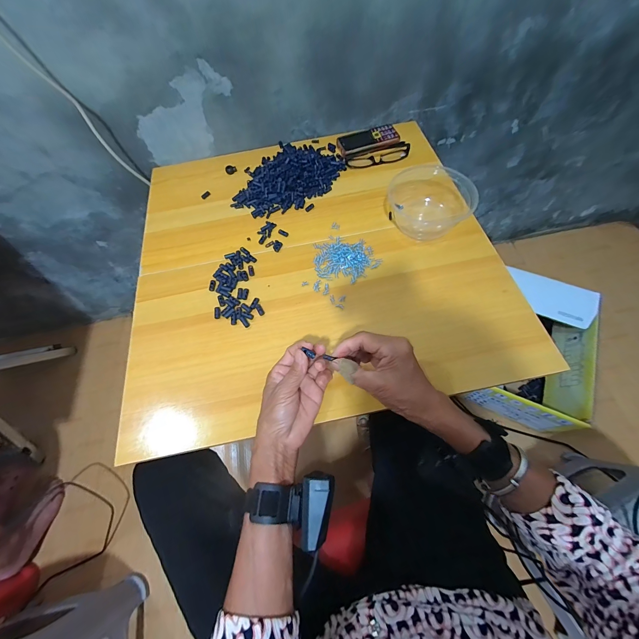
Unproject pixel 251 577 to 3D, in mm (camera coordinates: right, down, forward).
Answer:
(-65, 246, 268)

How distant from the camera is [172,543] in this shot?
37.7cm

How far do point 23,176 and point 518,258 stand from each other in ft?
4.763

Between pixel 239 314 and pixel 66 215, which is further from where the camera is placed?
pixel 66 215

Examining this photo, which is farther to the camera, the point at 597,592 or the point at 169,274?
the point at 169,274

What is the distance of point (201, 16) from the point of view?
0.446 meters

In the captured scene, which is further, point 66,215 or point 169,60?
point 66,215

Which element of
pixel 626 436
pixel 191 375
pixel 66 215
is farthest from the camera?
pixel 626 436

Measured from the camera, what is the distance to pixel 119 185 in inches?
24.95

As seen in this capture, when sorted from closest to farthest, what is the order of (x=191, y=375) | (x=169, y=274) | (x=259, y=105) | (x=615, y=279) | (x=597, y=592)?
(x=597, y=592)
(x=191, y=375)
(x=169, y=274)
(x=259, y=105)
(x=615, y=279)

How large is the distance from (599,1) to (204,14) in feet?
2.325

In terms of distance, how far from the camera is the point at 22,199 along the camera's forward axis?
62.1 centimetres

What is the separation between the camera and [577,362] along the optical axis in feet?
2.336

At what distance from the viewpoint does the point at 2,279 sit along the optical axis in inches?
34.62

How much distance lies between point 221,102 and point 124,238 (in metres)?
0.462

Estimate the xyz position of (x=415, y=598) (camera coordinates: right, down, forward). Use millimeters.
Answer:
(115, 335, 337)

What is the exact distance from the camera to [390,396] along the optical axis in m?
0.287

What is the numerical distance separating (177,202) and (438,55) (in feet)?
1.918

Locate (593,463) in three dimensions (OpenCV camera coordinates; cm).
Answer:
(64.6, 33.8, 66.1)

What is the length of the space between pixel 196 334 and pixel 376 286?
28.6cm

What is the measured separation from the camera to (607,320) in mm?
846

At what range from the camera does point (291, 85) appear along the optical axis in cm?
54.7

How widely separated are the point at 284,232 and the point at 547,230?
3.616 ft
